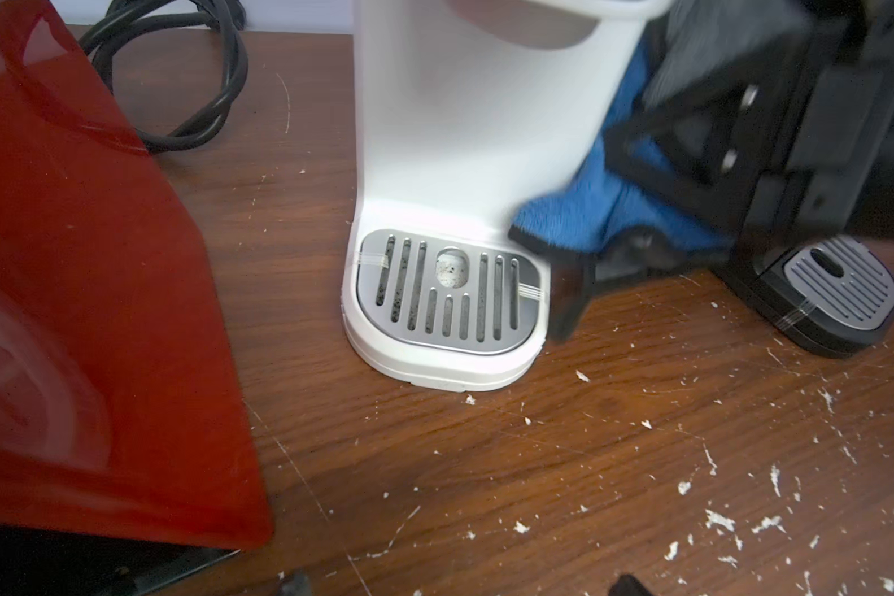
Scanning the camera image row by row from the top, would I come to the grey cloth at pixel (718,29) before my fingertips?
yes

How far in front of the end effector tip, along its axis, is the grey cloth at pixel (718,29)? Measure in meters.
0.128 meters

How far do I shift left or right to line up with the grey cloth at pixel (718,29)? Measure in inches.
4.1 inches right

